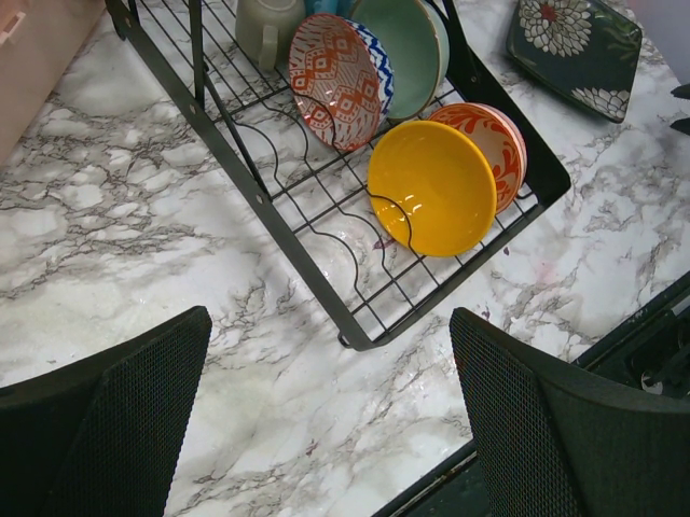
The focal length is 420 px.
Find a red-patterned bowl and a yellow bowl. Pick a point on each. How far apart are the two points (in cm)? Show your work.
Red-patterned bowl: pixel (478, 123), depth ≈ 36.6 cm
Yellow bowl: pixel (427, 167), depth ≈ 37.6 cm
Offset across the image ≈ 5.6 cm
Depth offset = 37.6 - 36.6 = 1.0 cm
Distance = sqrt(offset across the image^2 + depth offset^2) = sqrt(5.6^2 + 1.0^2) = 5.7 cm
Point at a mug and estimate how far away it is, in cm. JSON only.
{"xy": [266, 24], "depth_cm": 37.5}
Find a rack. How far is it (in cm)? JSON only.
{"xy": [305, 187], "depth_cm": 41.9}
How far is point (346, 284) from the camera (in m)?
0.41
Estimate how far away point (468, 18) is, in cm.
54.9
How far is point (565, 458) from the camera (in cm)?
7.0
